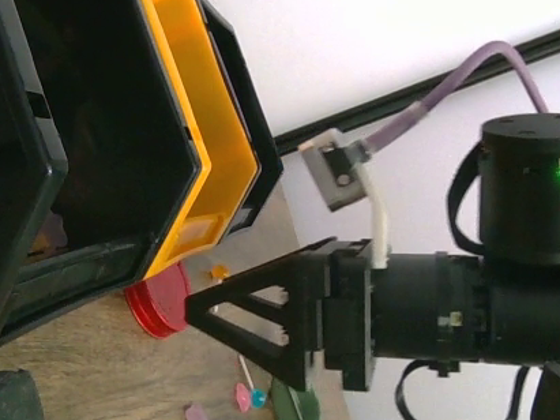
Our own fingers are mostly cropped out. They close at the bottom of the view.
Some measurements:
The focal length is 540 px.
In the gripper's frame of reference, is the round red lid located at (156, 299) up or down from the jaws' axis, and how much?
down: 0.108 metres
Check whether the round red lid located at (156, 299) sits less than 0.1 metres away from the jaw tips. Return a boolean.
false
